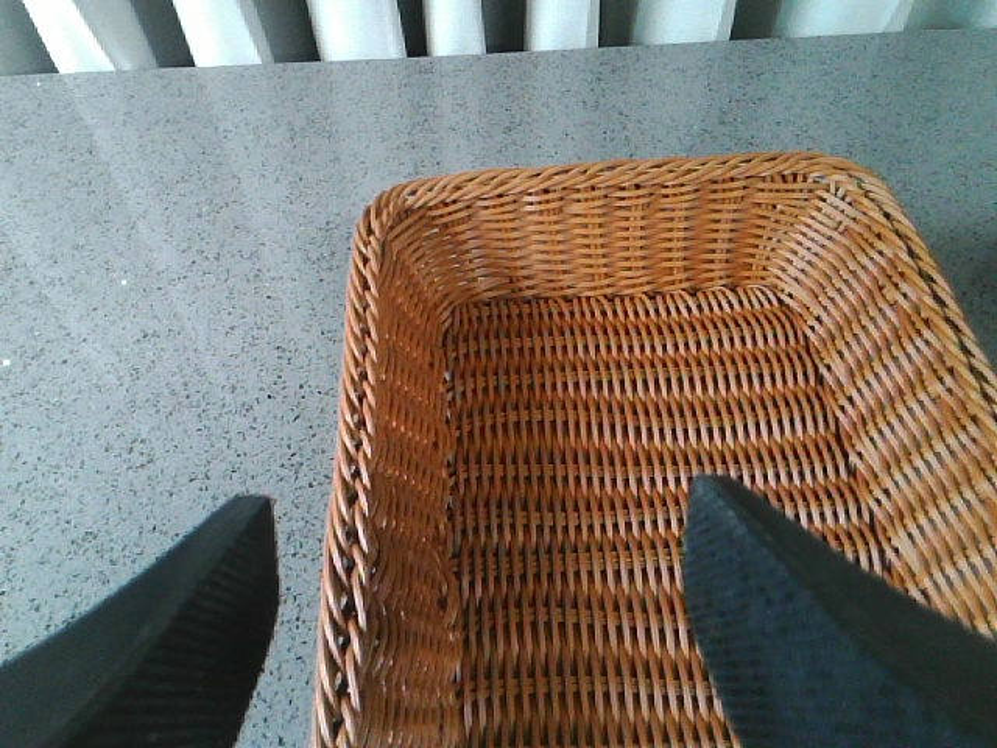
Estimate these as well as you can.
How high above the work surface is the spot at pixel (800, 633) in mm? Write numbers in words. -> two hundred twenty-two millimetres
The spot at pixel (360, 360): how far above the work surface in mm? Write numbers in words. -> sixty-three millimetres
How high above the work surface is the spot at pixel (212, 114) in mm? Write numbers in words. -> zero millimetres
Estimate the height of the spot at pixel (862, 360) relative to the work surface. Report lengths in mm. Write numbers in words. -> thirty-three millimetres
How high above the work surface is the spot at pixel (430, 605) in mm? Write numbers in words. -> twenty-one millimetres
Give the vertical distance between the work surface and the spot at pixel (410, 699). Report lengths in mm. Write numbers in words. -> thirty-one millimetres
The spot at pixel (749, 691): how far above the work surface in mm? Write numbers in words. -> two hundred six millimetres
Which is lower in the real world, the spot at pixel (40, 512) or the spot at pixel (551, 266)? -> the spot at pixel (40, 512)
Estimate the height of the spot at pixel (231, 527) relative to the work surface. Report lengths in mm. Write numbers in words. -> two hundred seventeen millimetres
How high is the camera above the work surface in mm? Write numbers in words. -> three hundred six millimetres
